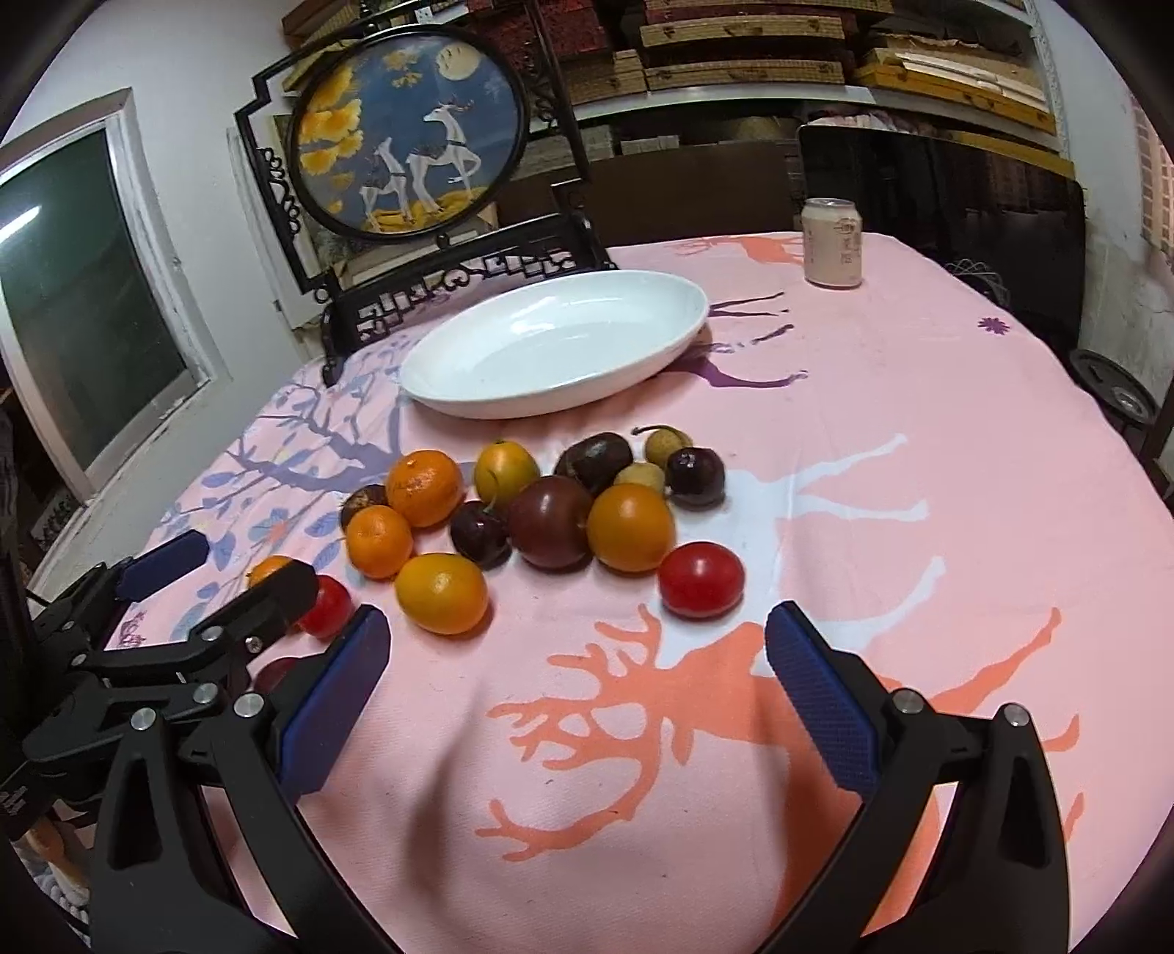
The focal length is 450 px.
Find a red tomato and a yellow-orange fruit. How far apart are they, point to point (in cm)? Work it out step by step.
Red tomato: at (700, 579), depth ≈ 15.6 cm
Yellow-orange fruit: at (442, 593), depth ≈ 17.1 cm
Gap across the image ≈ 9.9 cm
Depth gap = 17.1 - 15.6 = 1.5 cm
Total distance = sqrt(gap across the image^2 + depth gap^2) = sqrt(9.9^2 + 1.5^2) = 10.0 cm
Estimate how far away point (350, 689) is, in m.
0.079
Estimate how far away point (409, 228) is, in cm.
47.1
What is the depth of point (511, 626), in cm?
18.2
